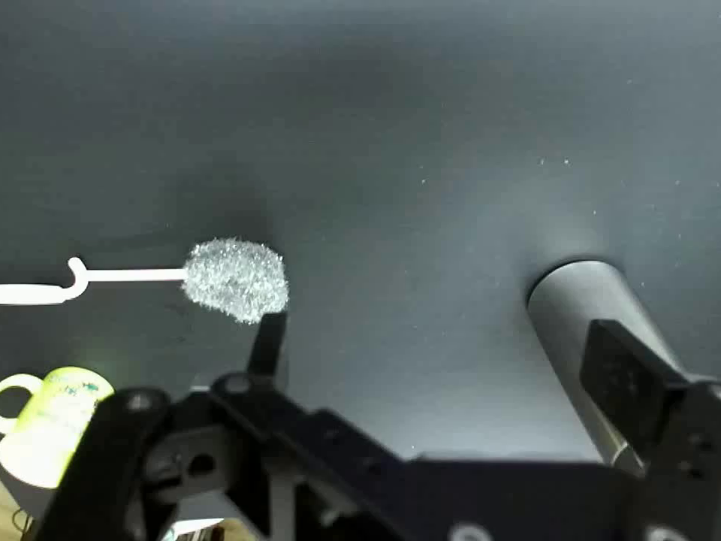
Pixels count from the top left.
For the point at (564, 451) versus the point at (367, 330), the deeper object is the point at (564, 451).
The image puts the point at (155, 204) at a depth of 492 mm.
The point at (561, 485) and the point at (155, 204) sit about 466 mm from each other.
